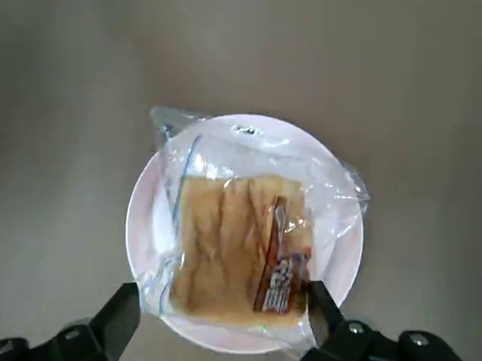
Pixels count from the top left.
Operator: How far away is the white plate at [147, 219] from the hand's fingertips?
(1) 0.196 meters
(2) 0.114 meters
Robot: (2)
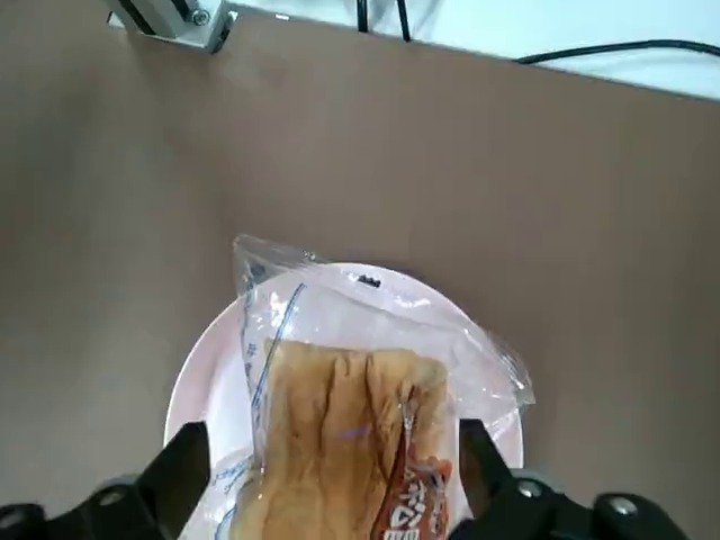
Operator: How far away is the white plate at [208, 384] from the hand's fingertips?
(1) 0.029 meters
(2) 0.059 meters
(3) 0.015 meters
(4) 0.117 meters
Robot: (4)
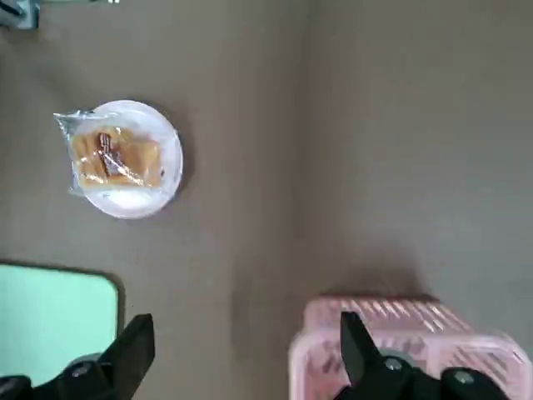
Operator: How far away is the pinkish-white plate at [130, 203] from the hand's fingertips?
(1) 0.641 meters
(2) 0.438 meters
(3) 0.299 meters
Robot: (2)
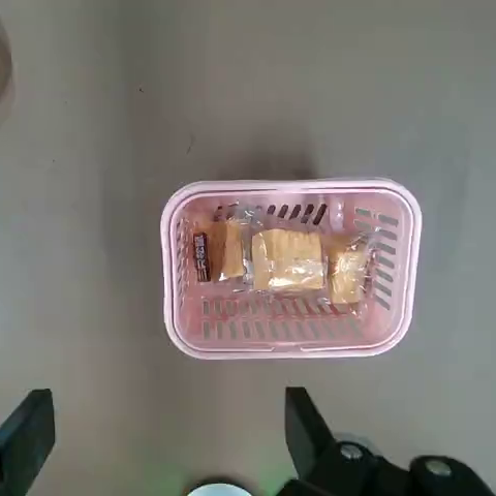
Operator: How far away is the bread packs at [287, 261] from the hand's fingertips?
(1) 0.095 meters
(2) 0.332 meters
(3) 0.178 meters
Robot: (2)
